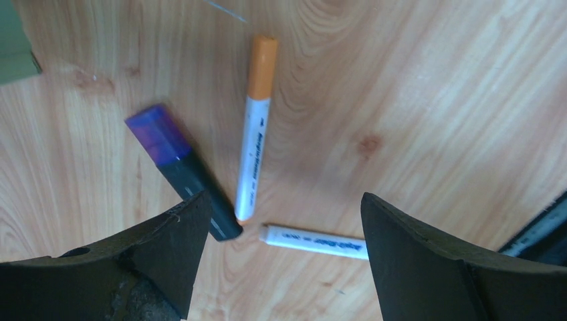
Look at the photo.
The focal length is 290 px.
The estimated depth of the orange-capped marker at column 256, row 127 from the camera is 16 centimeters.
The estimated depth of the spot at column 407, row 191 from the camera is 18 centimeters.
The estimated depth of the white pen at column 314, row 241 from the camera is 20 centimeters.
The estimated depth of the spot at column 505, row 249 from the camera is 20 centimeters.
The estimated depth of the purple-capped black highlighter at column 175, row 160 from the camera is 17 centimeters.
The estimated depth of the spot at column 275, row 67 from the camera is 15 centimeters.
